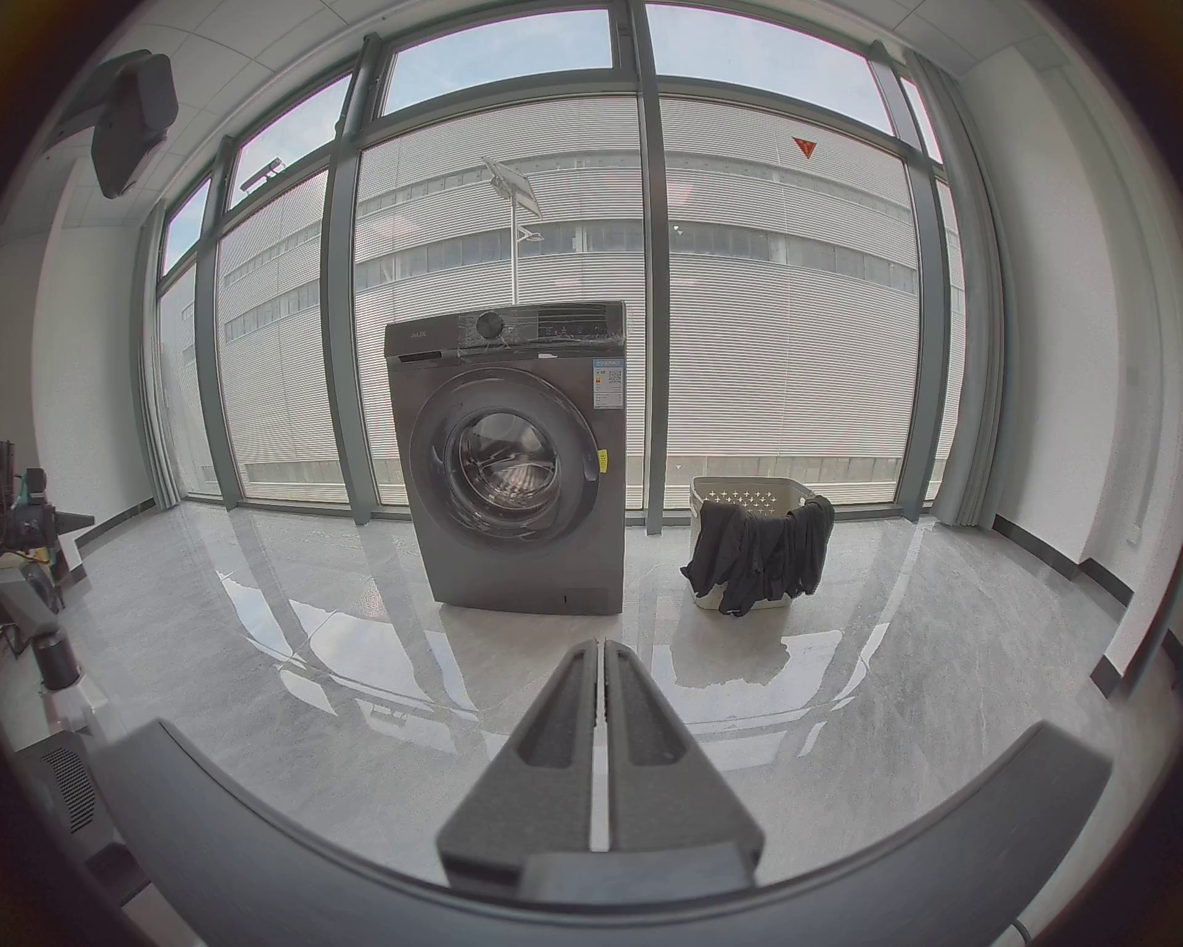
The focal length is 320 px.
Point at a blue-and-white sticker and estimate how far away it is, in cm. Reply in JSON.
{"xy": [610, 370], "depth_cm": 66.2}
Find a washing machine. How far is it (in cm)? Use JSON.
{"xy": [507, 402], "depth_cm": 69.9}
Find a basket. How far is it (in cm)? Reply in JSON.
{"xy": [761, 494], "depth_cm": 98.7}
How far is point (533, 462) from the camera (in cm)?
80.1
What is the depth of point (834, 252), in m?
1.040
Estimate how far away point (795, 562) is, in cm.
74.1
